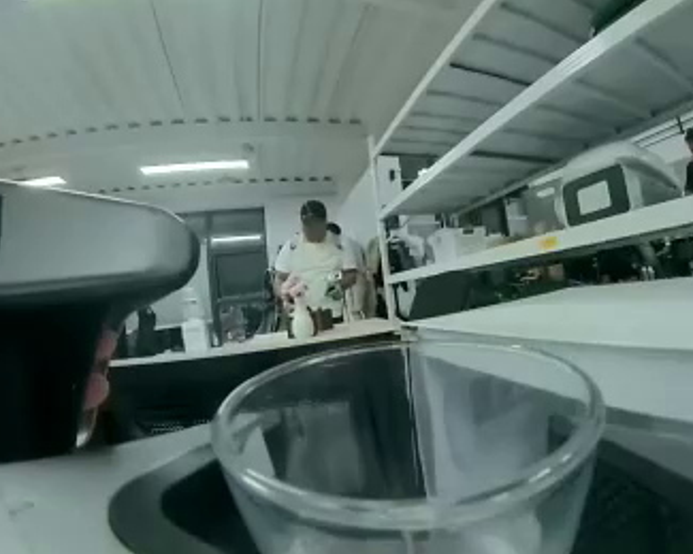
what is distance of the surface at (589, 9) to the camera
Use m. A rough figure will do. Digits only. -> 0.71
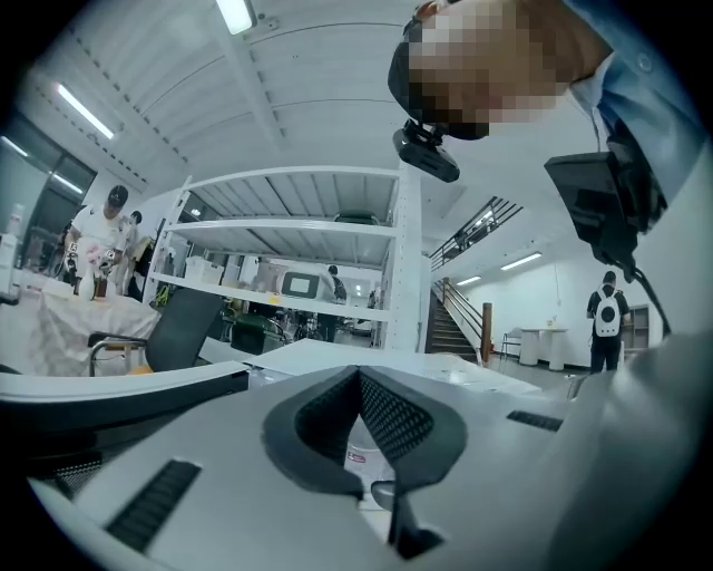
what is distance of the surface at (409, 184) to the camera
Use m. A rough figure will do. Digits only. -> 1.37
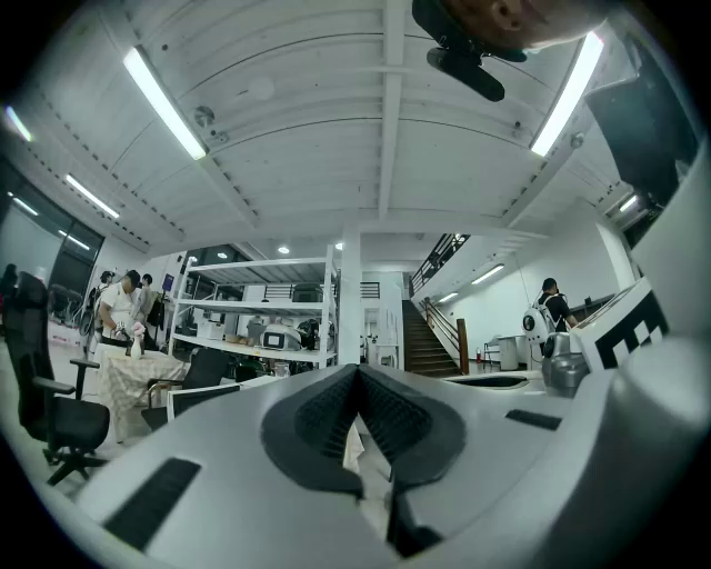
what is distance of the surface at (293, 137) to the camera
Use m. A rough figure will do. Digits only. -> 1.20
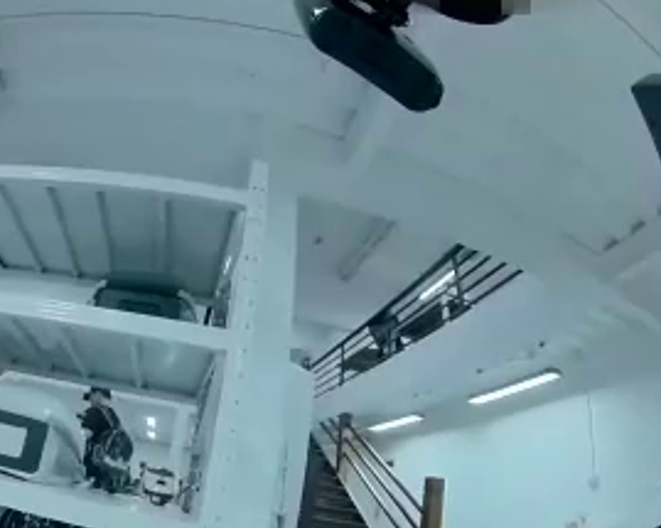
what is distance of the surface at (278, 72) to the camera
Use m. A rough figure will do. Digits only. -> 1.76
